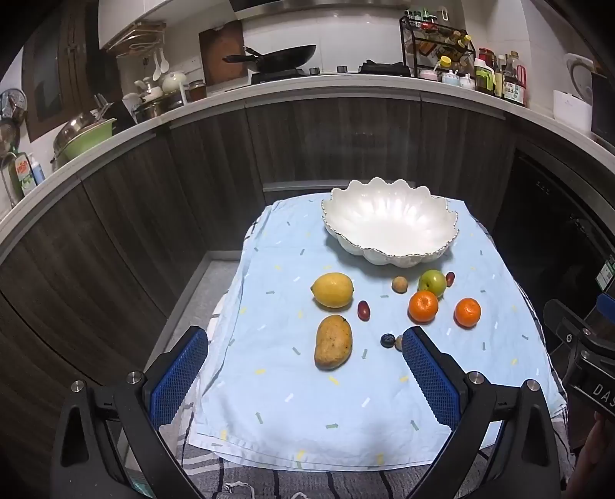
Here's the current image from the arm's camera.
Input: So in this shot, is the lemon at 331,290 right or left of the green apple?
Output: left
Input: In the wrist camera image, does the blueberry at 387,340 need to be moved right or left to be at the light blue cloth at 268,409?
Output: left
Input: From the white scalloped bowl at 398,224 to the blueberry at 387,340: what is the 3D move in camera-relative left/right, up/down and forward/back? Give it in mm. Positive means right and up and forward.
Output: (-98, -191, -203)
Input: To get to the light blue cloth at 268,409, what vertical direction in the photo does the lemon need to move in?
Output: down
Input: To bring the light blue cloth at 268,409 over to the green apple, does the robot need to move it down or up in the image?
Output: up
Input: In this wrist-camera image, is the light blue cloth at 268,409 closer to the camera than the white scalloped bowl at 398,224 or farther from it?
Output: closer
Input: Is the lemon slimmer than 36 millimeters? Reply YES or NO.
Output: NO
